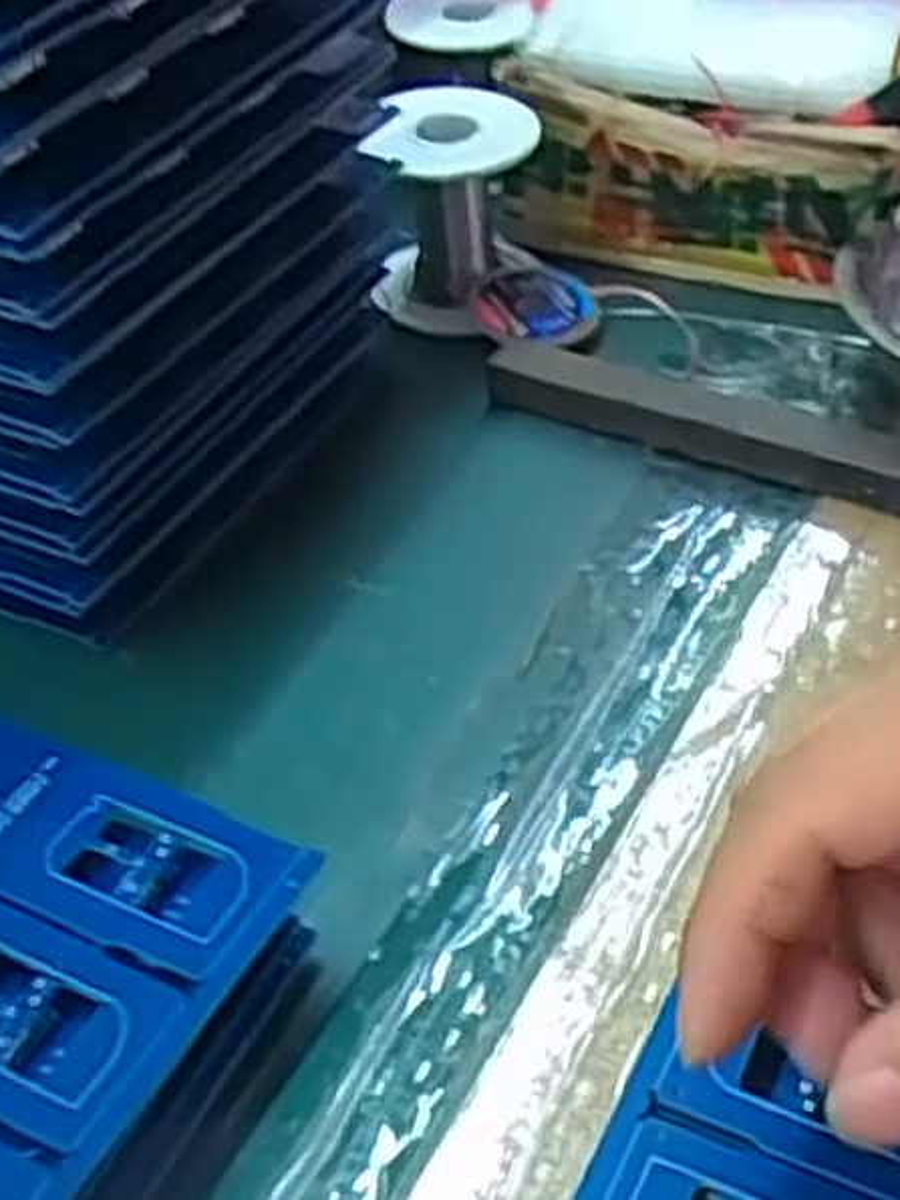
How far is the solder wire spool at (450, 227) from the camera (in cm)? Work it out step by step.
Endpoints: (450, 85), (450, 338)
True size ≈ 9.2 cm
Size in the image = 338 − 85 = 253 px
Focal length ≈ 1450 px
Depth = focal length × true size ÷ size in the image = 1450 × 9.2 ÷ 253 = 52.7 cm
